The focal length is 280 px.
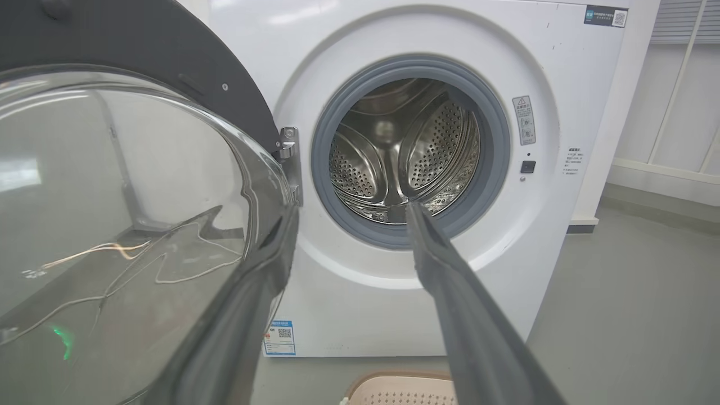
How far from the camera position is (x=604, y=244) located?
1.109m

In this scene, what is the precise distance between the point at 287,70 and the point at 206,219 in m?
0.247

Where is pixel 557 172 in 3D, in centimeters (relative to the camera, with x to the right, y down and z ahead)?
(34.1, -3.8, 46.5)

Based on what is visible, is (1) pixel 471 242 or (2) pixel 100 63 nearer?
(2) pixel 100 63

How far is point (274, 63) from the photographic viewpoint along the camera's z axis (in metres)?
0.402

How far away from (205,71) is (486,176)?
455 millimetres

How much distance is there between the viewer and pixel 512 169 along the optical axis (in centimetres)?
48.5

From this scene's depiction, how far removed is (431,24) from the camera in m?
0.394

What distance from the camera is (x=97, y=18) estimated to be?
0.190 metres

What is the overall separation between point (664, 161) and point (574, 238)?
73.1 cm

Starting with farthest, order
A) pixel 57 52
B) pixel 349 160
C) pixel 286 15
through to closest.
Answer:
pixel 349 160
pixel 286 15
pixel 57 52

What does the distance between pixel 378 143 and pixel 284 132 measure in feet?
1.436

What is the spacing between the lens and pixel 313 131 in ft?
1.508

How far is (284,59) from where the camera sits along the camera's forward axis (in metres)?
0.401

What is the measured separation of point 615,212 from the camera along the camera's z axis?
1365mm

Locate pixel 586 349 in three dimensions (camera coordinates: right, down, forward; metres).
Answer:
(0.588, 0.398, 0.678)

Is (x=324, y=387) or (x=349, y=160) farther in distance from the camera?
(x=349, y=160)

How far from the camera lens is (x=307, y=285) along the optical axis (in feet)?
1.806

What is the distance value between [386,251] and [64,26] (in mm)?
503

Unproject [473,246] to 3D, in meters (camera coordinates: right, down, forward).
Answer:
(0.225, 0.102, 0.540)

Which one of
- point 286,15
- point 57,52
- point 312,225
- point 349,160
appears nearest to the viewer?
point 57,52

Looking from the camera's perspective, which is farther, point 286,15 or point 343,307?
point 343,307

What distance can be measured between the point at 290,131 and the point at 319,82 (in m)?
0.091
